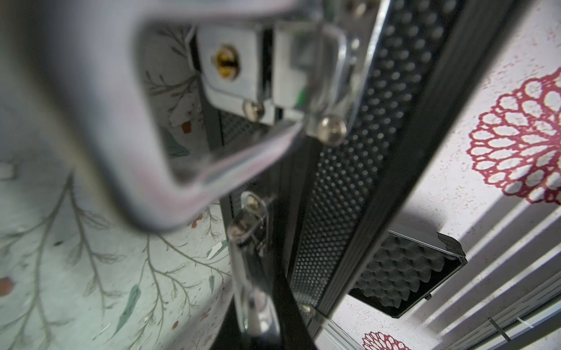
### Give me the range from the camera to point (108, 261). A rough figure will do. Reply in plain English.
Seen from the camera, point (108, 261) lies at a depth of 9 cm.

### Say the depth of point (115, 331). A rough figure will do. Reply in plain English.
The photo places point (115, 331) at a depth of 11 cm.

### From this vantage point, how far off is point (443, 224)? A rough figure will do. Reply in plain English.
Point (443, 224) appears at a camera distance of 43 cm.

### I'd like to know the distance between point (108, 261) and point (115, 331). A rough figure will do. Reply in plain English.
Between point (108, 261) and point (115, 331), the distance is 5 cm.

